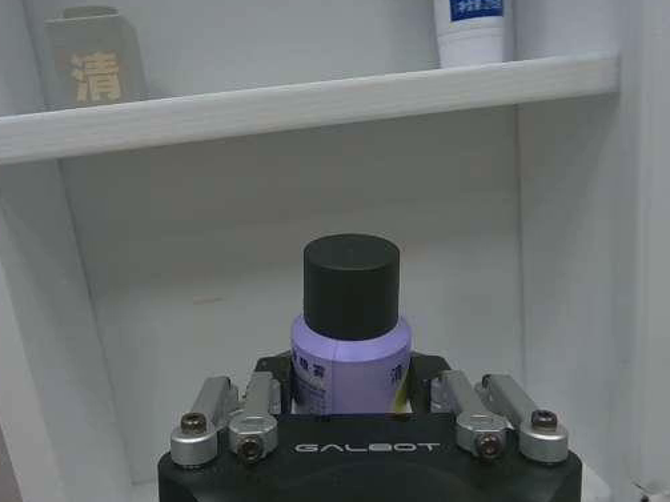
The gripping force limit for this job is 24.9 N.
What's the distance to the spot at pixel (327, 100) from the camera position in cm?
20.3 cm
Give me the depth of the spot at pixel (509, 77). I need it in cm.
21.2 cm
Looking at this photo, what's the depth of the small grey box at (96, 55) in cm?
21.2 cm
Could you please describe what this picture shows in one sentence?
A black robot gripper is in front of a purple bottle with a black cap inside a white shelf unit, with a greyish container and a white tube-like item on the shelf above.
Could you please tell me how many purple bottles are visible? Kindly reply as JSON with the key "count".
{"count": 1}
Tell me if the spot at pixel (88, 201) is nearer to the camera than 60 cm. (Y/N)
Y
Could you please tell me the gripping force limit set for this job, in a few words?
24.9 N
